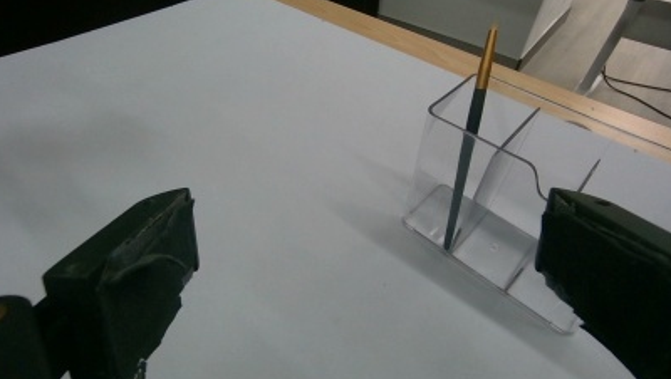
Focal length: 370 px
| the holder at (502, 240) depth (metres) | 0.23 |
| the spot at pixel (460, 287) ↔ the holder at (502, 240) distance (metres) | 0.04 |
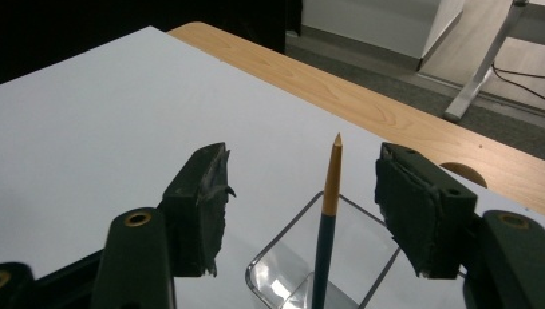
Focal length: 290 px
| the spot at pixel (197, 72) depth (metres) | 0.42 |
| the spot at pixel (348, 163) ↔ the pencil at (330, 213) distance (metres) | 0.16 |
